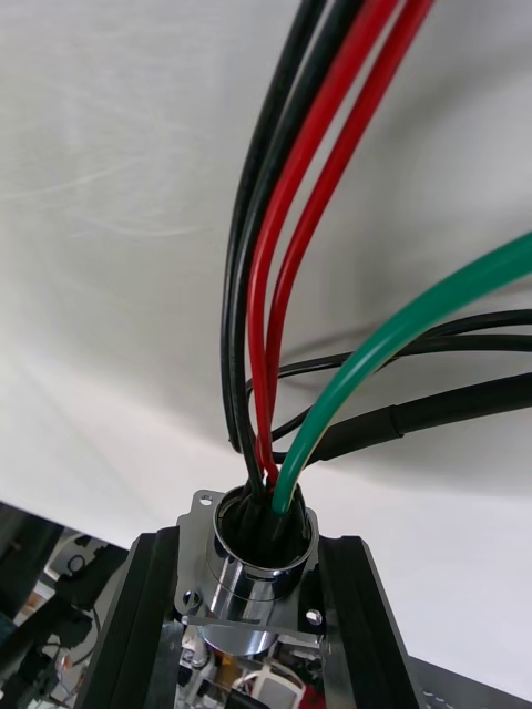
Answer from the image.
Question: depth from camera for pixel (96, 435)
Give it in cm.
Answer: 20.3 centimetres from the camera.

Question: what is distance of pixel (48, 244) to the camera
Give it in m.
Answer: Looks like 0.132 metres.

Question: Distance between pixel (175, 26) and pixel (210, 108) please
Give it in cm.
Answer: 1.5 centimetres or so.

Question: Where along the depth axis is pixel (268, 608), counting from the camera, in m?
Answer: I'd estimate 0.086 metres.

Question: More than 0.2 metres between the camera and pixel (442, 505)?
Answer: No

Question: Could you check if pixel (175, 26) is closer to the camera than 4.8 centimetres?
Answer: No

